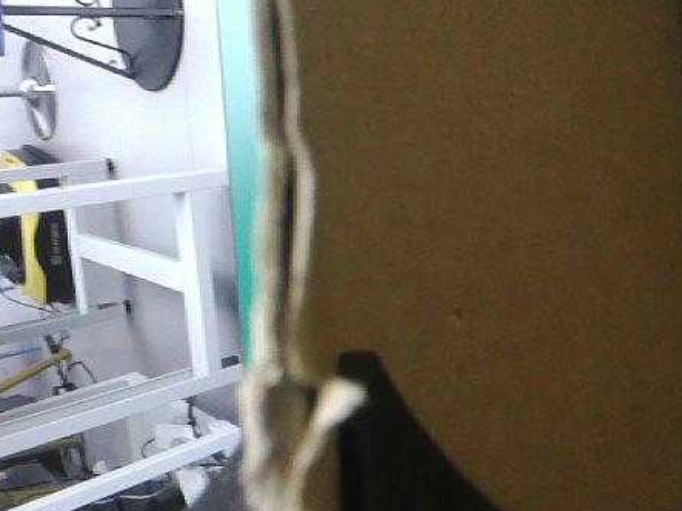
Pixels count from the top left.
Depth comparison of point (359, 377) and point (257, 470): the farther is point (359, 377).
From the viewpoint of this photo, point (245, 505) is 0.08 meters away.
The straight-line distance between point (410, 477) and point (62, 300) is 4.54 meters.
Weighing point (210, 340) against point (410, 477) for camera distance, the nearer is point (410, 477).
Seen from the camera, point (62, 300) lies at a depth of 4.33 meters.
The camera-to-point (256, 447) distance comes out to 0.09 meters.
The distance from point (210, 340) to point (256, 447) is 3.09 meters.
